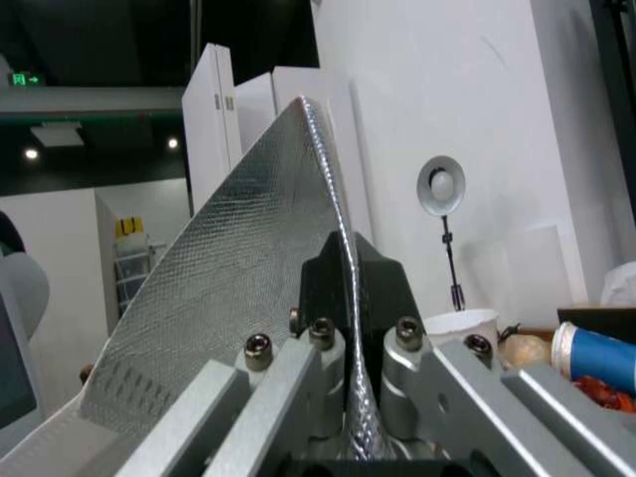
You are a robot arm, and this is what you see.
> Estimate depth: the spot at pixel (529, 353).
Relative to the camera, the spot at pixel (529, 353) sits at a depth of 0.65 m.
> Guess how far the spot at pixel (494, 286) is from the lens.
In this image, the depth of the spot at pixel (494, 286) is roughly 1.05 m.
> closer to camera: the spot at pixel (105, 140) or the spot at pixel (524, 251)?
From the camera's viewpoint, the closer of the spot at pixel (105, 140) and the spot at pixel (524, 251) is the spot at pixel (524, 251).
